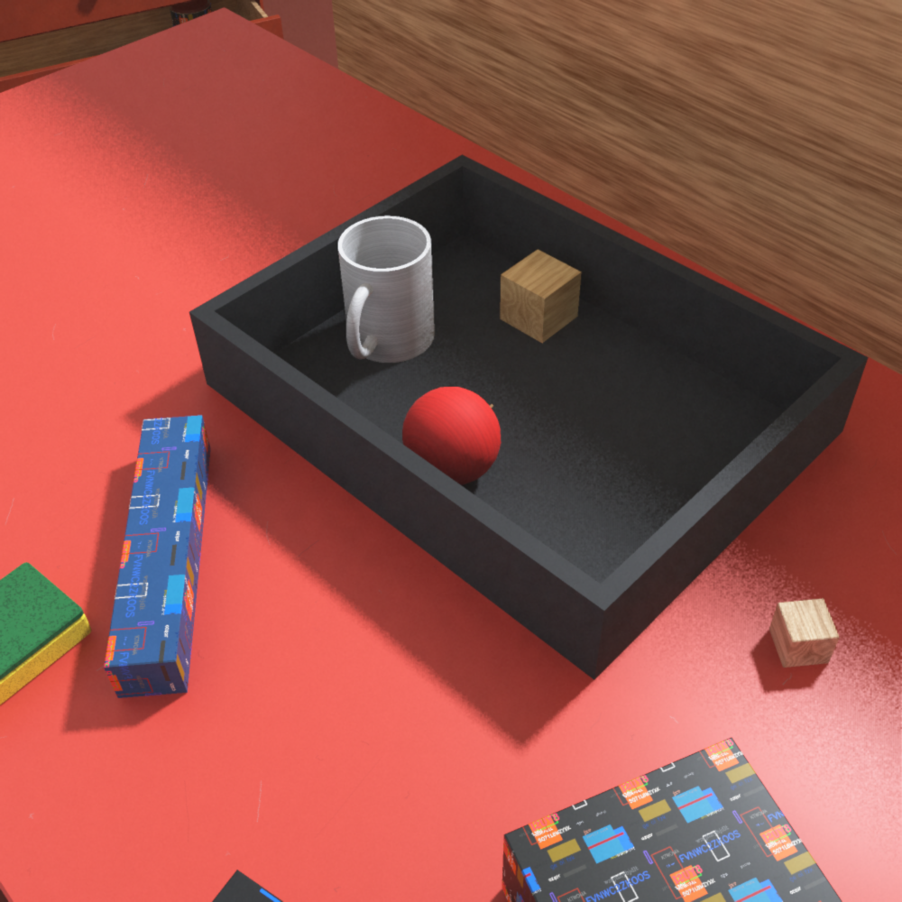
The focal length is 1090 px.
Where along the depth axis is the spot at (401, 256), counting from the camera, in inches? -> 35.1 in.
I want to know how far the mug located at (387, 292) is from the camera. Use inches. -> It's about 32.9 in away.
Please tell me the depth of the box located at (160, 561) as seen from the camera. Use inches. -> Around 27.8 in.
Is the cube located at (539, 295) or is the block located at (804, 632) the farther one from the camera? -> The cube.
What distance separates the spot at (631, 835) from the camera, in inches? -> Approximately 21.3 in.
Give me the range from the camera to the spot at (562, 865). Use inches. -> Its depth is about 20.9 in.
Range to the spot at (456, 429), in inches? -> Around 29.2 in.
